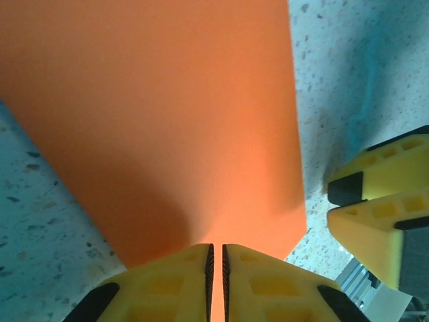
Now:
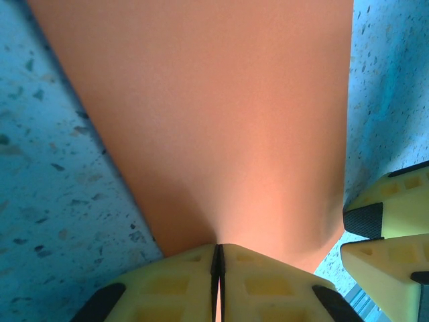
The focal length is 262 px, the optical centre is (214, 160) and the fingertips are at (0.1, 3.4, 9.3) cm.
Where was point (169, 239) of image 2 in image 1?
[129, 251]
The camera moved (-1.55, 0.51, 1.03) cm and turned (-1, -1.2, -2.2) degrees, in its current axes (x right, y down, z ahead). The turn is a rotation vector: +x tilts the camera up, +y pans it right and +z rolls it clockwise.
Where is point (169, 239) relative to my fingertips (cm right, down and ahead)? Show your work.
In image 1: (129, 251)
Lens distortion: small
With the camera's turn undone = (129, 251) rotated by (1, 1.2, 2.2) degrees = (132, 242)
Shift in x = 132 − 169 = -37 px
Pixels from centre = 132 − 214 = -82 px
Depth = (focal length × move right − pixels from centre × move ahead) / shift = (262 × (-1.55) − (-82) × 1.03) / (-37) = (-406.1 − (-84.46)) / (-37) = -321.64 / (-37) = 8.7 cm
Right of the camera = (x − centre x) × depth / focal length = (169 − 214) × 8.7 / 262 = -1.5 cm
Down from the camera = (y − centre y) × depth / focal length = (239 − 160) × 8.7 / 262 = 2.6 cm
From the fingertips = (right, down, depth) − fingertips = (-1.5, 2.6, 8.7) − (0.1, 3.4, 9.3) = (-1.6, -0.8, -0.6) cm
Between the fingers? maybe
